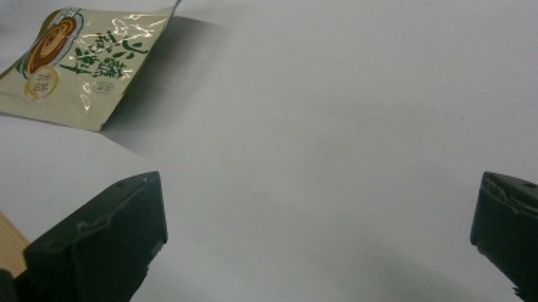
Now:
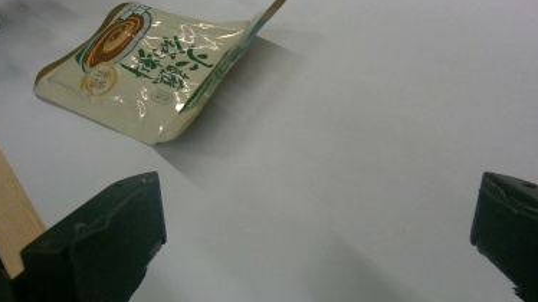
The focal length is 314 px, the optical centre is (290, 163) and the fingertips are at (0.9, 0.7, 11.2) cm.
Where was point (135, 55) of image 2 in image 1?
[73, 54]
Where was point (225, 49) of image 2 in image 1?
[157, 35]
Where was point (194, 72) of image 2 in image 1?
[131, 60]
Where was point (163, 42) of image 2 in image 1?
[97, 38]
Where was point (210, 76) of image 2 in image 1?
[145, 61]
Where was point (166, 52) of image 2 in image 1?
[101, 47]
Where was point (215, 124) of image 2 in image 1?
[153, 101]
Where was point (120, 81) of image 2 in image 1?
[61, 80]
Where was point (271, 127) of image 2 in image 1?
[205, 94]
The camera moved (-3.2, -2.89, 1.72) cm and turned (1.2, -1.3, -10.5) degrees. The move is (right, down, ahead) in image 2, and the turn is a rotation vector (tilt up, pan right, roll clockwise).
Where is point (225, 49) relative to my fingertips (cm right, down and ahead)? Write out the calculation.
Same point in image 1: (157, 35)
Lens distortion: small
Corrected for the turn = (157, 35) rotated by (-1.2, 1.3, 10.5) degrees = (191, 23)
Disparity in x = 191 - 225 = -34 px
Pixels from centre = 191 - 290 = -99 px
Depth = (focal length × move right - pixels from centre × move ahead) / disparity = (314 × (-3.2) - (-99) × 1.72) / (-34) = (-1004.8 - (-170.28)) / (-34) = -834.52 / (-34) = 24.5 cm
Right of the camera = (x - centre x) × depth / focal length = (225 - 290) × 24.5 / 314 = -5.1 cm
Down from the camera = (y - centre y) × depth / focal length = (49 - 163) × 24.5 / 314 = -8.9 cm
Offset = (right, down, depth) - fingertips = (-5.1, -8.9, 24.5) - (0.9, 0.7, 11.2) = (-6.0, -9.6, 13.3) cm
Would closing now pinch that exact spot? no
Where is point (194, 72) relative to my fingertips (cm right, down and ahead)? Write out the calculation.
Same point in image 1: (131, 60)
Lens distortion: small
Corrected for the turn = (131, 60) rotated by (-1.2, 1.3, 10.5) degrees = (161, 42)
Disparity in x = 161 - 194 = -33 px
Pixels from centre = 161 - 290 = -129 px
Depth = (focal length × move right - pixels from centre × move ahead) / disparity = (314 × (-3.2) - (-129) × 1.72) / (-33) = (-1004.8 - (-221.88)) / (-33) = -782.92 / (-33) = 23.7 cm
Right of the camera = (x - centre x) × depth / focal length = (194 - 290) × 23.7 / 314 = -7.2 cm
Down from the camera = (y - centre y) × depth / focal length = (72 - 163) × 23.7 / 314 = -6.9 cm
Offset = (right, down, depth) - fingertips = (-7.2, -6.9, 23.7) - (0.9, 0.7, 11.2) = (-8.1, -7.6, 12.5) cm
Would closing now pinch that exact spot? no
